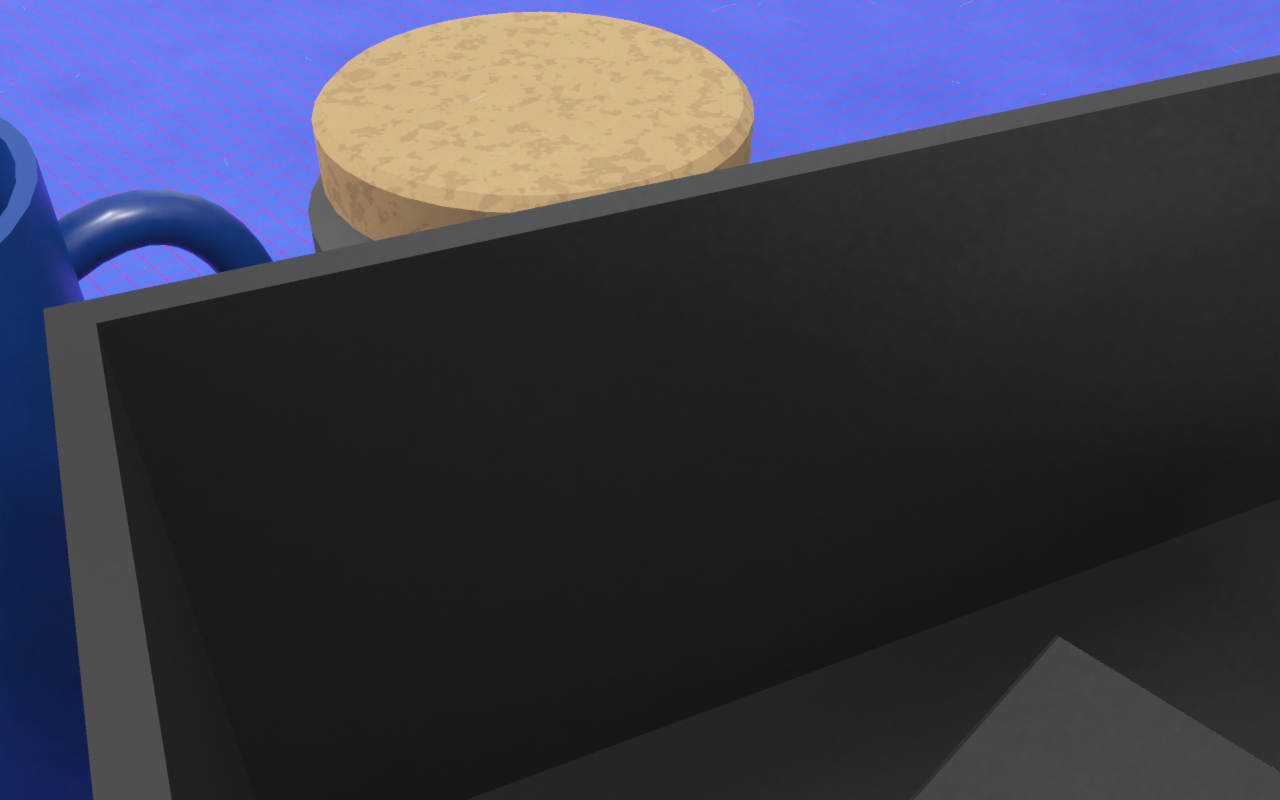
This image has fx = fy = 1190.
Operator: For this image, is the surface at 211,514 less than 39 cm away from the camera?
Robot: yes
Operator: I need to know if the surface at 77,772 is closer than 9.8 cm to the camera.
Robot: no
Operator: What's the range from the camera to the surface at 79,271 (centimeters)?
Robot: Somewhere near 19.9 cm.
Operator: How far away from the viewer does the surface at 622,179 sit (centimeters)?
Robot: Estimated at 18.8 cm.
Operator: The surface at 642,761 is how far from the camera (centimeters)?
Robot: Somewhere near 22.5 cm.
Operator: Can you tell how far the surface at 264,682 is from the camera (centimeters)?
Robot: 17.8 cm or so.
